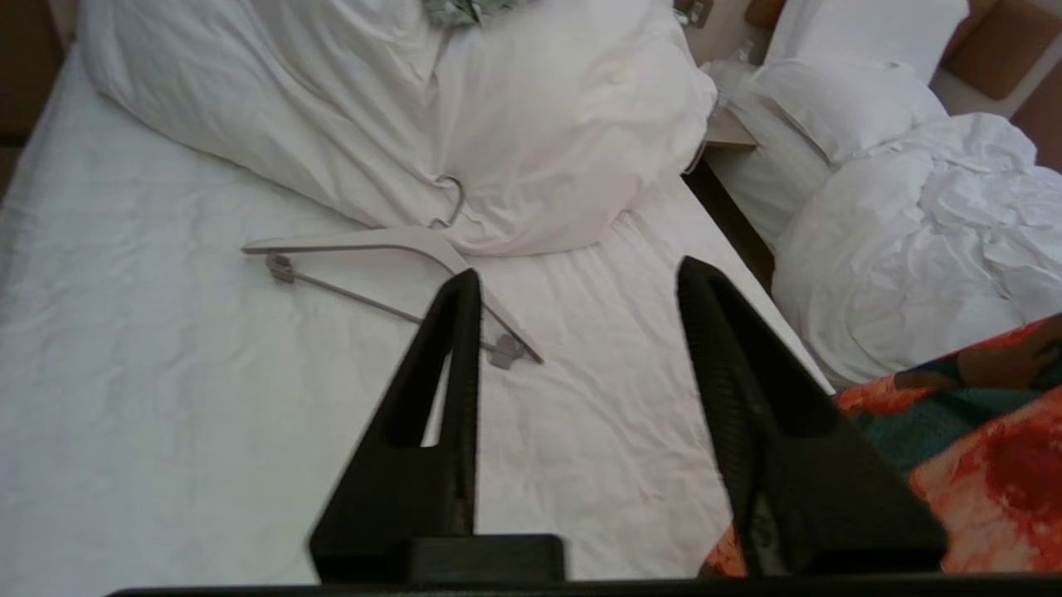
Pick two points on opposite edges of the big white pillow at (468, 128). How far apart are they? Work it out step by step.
Actual span ~ 98.2 cm
Endpoints: (153, 128), (705, 128)
Span in pixels = 705 - 153 = 552 px
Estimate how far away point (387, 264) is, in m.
0.804
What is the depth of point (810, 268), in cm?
137.4
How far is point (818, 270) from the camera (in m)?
1.353
